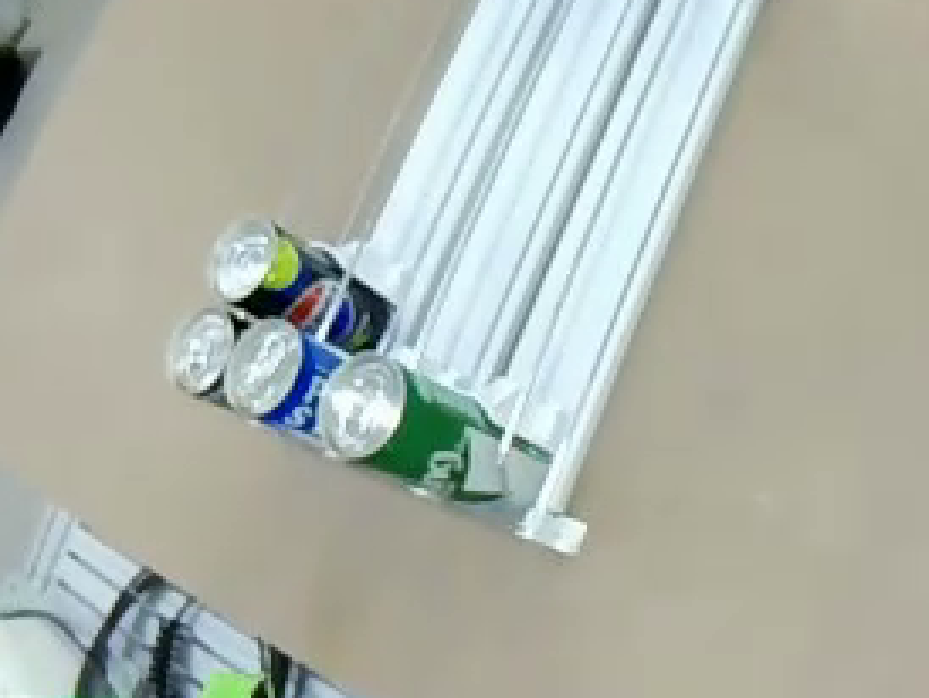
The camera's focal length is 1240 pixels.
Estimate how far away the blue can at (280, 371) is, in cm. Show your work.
True size ≈ 4.9 cm
Opposite edges: (261, 422), (297, 331)
Apparent size = √((297 - 261)² + (422 - 331)²) = 98 px
Depth = focal length · true size / apparent size = 1240 · 4.9 / 98 = 62.0 cm
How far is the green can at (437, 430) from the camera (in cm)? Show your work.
True size ≈ 4.9 cm
Opposite edges: (410, 484), (456, 393)
Apparent size = √((456 - 410)² + (484 - 393)²) = 102 px
Depth = focal length · true size / apparent size = 1240 · 4.9 / 102 = 59.6 cm
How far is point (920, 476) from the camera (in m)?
0.574
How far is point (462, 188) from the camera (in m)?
0.770
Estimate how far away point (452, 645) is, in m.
0.661
